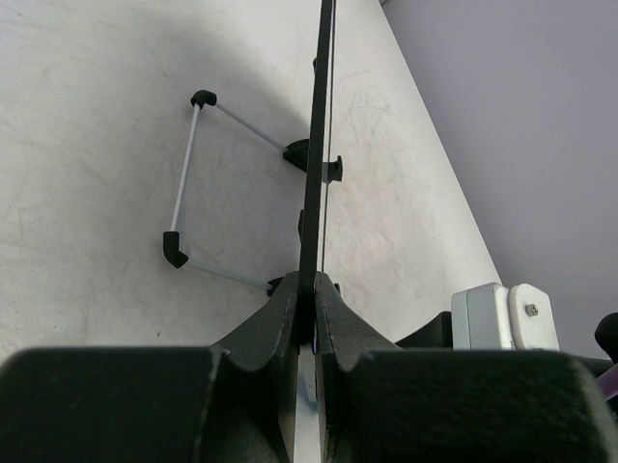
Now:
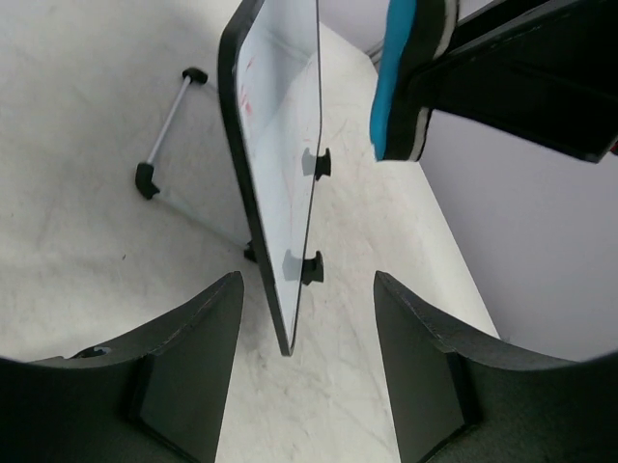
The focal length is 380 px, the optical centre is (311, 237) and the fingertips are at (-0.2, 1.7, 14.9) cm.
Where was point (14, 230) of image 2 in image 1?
[60, 340]
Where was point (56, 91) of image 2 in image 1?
[66, 173]
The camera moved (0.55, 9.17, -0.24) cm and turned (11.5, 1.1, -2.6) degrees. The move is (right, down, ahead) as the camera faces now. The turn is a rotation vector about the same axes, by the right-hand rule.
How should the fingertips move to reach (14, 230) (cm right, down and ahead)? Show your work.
Same point in image 1: (60, 340)
Lens distortion: small
Without the rotation = (60, 340) rotated by (-11.5, -1.1, 2.6) degrees = (23, 417)
Parallax in y = 417 - 230 = 187 px
Pixels from centre = 417 - 237 = 180 px
Depth = (focal length * move down - pixels from centre * move ahead) / parallax = (380 * 9.17 - 180 * (-0.24)) / 187 = (3484.6 - (-43.2)) / 187 = 3527.8 / 187 = 18.9 cm
Right of the camera ≈ -15.0 cm
Down from the camera ≈ -0.4 cm
From the fingertips = (right, down, depth) - fingertips = (-15.0, -0.4, 18.9) - (-0.2, 1.7, 14.9) = (-14.8, -2.1, 4.0) cm
Between the fingers? no
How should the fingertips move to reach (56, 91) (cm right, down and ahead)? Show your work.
Same point in image 1: (66, 173)
Lens distortion: small
Without the rotation = (66, 173) rotated by (-11.5, -1.1, 2.6) degrees = (61, 238)
Parallax in y = 238 - 91 = 147 px
Pixels from centre = 238 - 237 = 1 px
Depth = (focal length * move down - pixels from centre * move ahead) / parallax = (380 * 9.17 - 1 * (-0.24)) / 147 = (3484.6 - (-0.24)) / 147 = 3484.84 / 147 = 23.7 cm
Right of the camera ≈ -16.2 cm
Down from the camera ≈ -9.3 cm
From the fingertips = (right, down, depth) - fingertips = (-16.2, -9.3, 23.7) - (-0.2, 1.7, 14.9) = (-16.0, -11.0, 8.8) cm
Between the fingers? no
